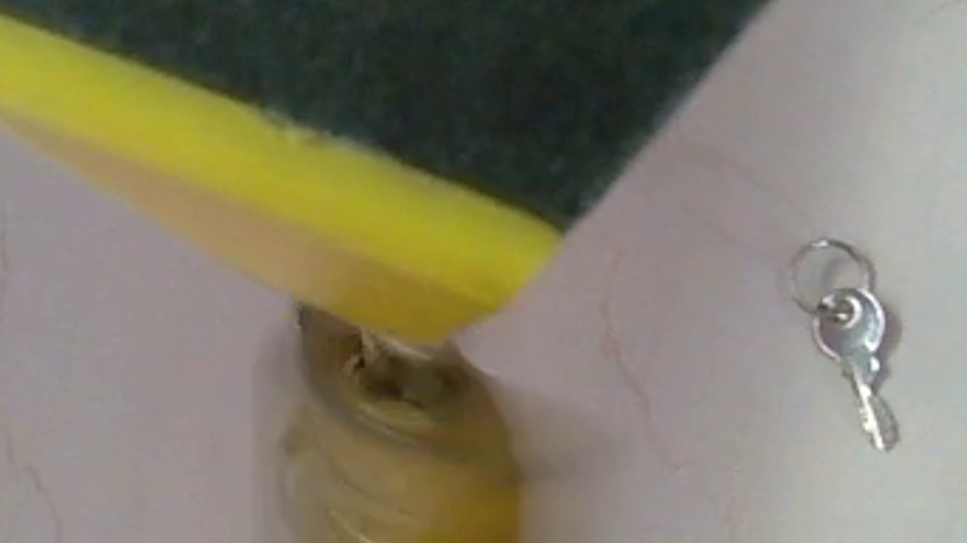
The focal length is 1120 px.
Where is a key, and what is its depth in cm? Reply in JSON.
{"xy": [849, 318], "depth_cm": 21.3}
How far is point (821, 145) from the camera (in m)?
0.23
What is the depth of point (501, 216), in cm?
4.2
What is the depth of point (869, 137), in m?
0.22
